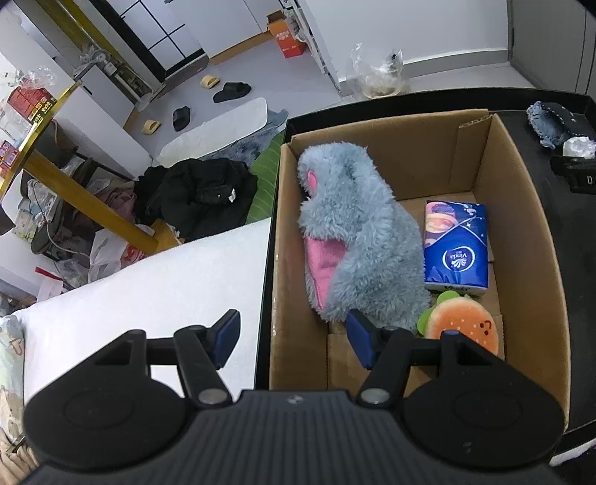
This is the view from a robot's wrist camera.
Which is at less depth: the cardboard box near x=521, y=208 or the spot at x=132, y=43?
I'd say the cardboard box near x=521, y=208.
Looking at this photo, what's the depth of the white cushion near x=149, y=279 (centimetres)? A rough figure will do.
It's 33 cm away.
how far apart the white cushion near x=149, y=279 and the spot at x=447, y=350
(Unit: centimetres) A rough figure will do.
It's about 36 cm.
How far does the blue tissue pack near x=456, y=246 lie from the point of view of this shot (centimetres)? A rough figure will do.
Approximately 17 cm.
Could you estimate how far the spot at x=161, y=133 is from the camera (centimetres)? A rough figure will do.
About 159 cm.
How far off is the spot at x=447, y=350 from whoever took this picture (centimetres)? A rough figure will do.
8 cm or so.
